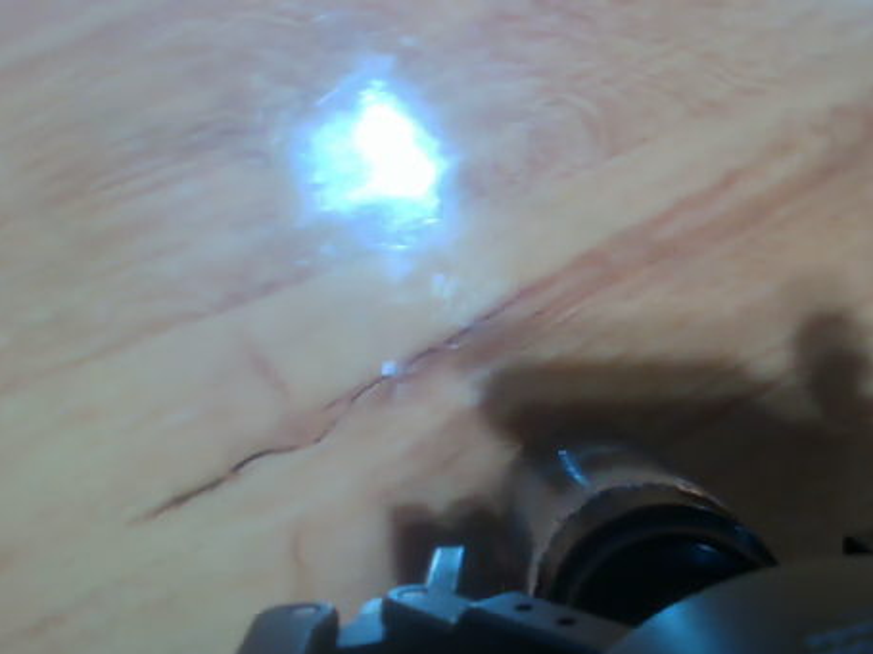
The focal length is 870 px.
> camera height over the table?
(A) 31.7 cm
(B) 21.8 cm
A
